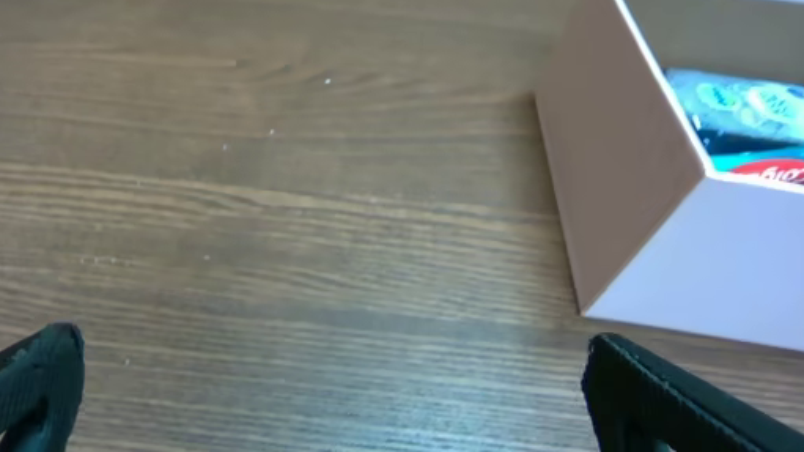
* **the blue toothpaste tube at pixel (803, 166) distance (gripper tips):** 30.4 cm
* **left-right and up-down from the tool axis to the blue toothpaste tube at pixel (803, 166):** right 24.6 cm, down 4.4 cm
